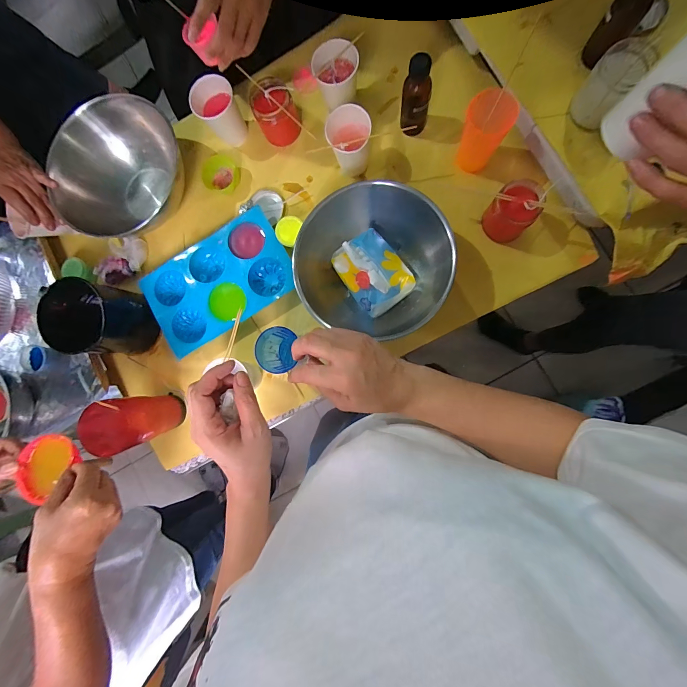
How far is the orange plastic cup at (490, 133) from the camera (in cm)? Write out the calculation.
Edge pixels: (511, 93), (458, 167)
True span ≈ 13.8 cm
Apparent span = sqrt((511 - 458)^2 + (167 - 93)^2) = 91 px
Focal length ≈ 320 px
Depth = focal length * true span / apparent span = 320 * 13.8 / 91 = 48.5 cm
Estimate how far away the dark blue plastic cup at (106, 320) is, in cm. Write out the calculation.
Edge pixels: (36, 322), (158, 322)
True span ≈ 20.6 cm
Apparent span = 158 - 36 = 122 px
Depth = focal length * true span / apparent span = 320 * 20.6 / 122 = 54.0 cm
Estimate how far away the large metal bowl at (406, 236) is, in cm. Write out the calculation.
Edge pixels: (292, 260), (457, 260)
True span ≈ 26.3 cm
Apparent span = 457 - 292 = 165 px
Depth = focal length * true span / apparent span = 320 * 26.3 / 165 = 51.0 cm
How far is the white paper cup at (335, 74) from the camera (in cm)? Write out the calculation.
Edge pixels: (333, 38), (333, 110)
True span ≈ 11.8 cm
Apparent span = 110 - 38 = 72 px
Depth = focal length * true span / apparent span = 320 * 11.8 / 72 = 52.4 cm
